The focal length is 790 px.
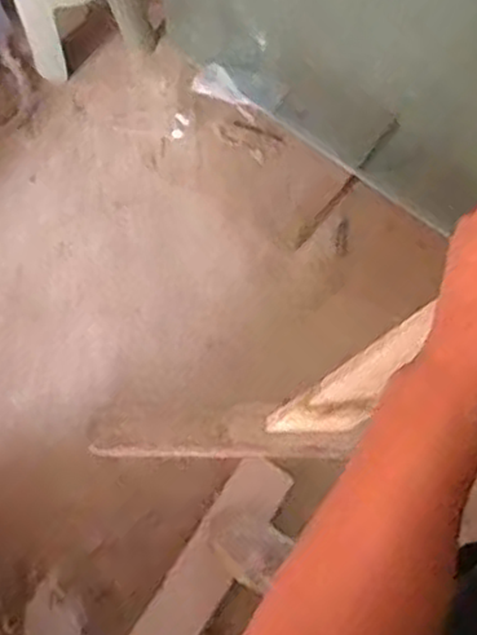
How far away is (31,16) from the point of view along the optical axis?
5.269 ft

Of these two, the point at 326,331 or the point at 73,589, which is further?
the point at 326,331

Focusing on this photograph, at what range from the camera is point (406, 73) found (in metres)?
1.942

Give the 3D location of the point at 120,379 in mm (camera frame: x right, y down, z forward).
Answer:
(-242, 125, 1640)

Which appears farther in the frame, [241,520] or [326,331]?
[326,331]

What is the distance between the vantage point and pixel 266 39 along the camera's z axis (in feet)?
5.849

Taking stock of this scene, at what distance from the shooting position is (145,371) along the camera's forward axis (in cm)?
164.5

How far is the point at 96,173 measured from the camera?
1.729 meters

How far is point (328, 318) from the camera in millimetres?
1657

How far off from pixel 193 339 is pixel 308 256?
0.979 feet

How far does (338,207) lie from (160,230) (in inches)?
15.14

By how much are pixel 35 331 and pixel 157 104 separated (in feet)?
1.843

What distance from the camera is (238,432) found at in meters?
0.771

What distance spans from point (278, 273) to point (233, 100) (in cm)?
39.4

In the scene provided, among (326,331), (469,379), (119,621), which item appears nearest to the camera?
(469,379)

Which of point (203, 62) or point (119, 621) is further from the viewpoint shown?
point (203, 62)

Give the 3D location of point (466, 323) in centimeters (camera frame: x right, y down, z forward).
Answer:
(11.2, 0.3, 39.3)

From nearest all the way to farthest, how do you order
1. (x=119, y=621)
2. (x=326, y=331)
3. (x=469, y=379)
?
(x=469, y=379) → (x=119, y=621) → (x=326, y=331)

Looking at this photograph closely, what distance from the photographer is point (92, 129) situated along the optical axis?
1743 mm

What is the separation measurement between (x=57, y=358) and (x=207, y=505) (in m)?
0.427

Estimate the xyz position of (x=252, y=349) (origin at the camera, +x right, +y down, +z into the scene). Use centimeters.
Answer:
(2.9, 6.5, 165.9)

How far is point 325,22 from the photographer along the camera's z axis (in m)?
1.876

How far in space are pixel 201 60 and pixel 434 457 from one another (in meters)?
1.491
